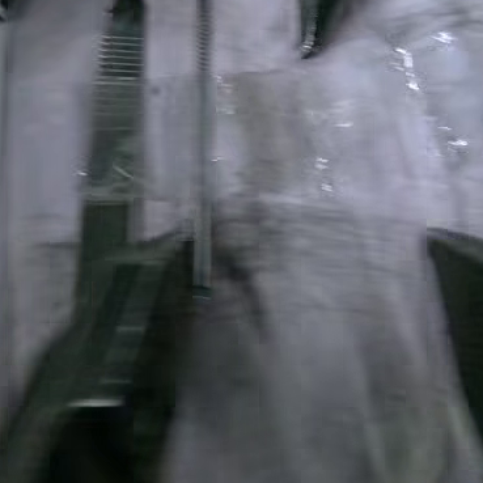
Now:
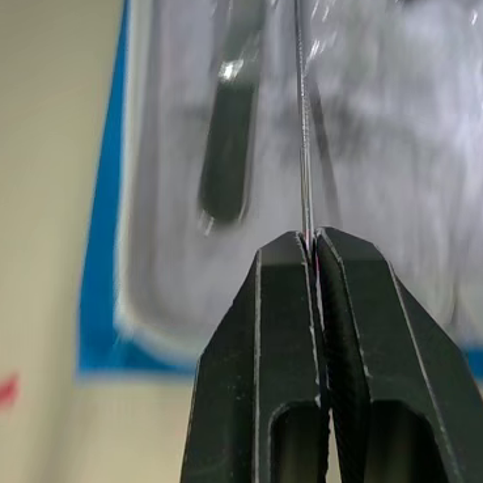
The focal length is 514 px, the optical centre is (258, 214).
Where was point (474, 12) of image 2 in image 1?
[405, 47]
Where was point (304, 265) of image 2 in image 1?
on the gripper
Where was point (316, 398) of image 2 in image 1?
on the gripper
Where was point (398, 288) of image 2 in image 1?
on the gripper
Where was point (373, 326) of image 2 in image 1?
on the gripper
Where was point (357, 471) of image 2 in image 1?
on the gripper
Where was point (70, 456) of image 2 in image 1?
out of view
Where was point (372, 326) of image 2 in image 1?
on the gripper
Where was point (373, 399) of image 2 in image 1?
on the gripper
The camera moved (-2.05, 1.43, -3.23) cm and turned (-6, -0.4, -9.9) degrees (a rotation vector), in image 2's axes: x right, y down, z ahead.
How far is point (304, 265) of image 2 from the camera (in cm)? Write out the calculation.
Match in image 1: it moves with the camera, so can't triangulate
Depth by eye: about 7.9 cm
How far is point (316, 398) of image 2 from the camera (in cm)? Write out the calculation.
Match in image 1: it moves with the camera, so can't triangulate
Depth by eye: about 5.8 cm
